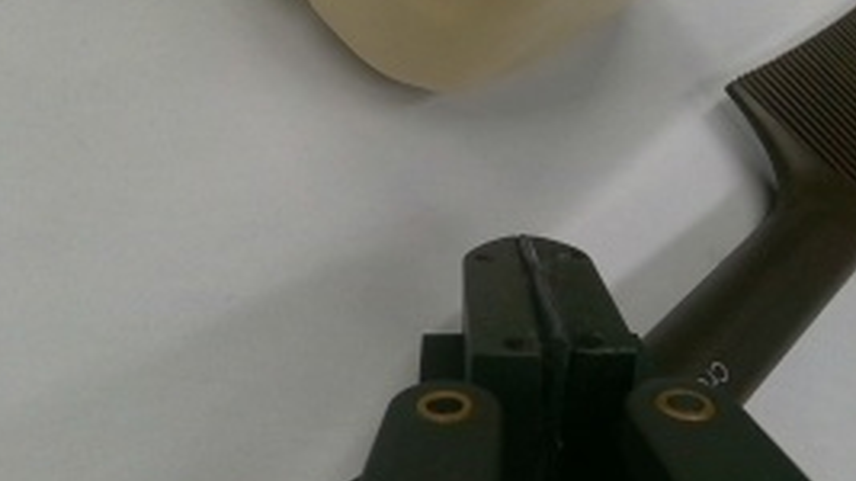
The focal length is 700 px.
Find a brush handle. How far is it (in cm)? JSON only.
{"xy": [719, 341], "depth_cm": 10.9}
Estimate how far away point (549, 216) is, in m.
0.130
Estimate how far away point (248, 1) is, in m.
0.125
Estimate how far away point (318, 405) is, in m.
0.105
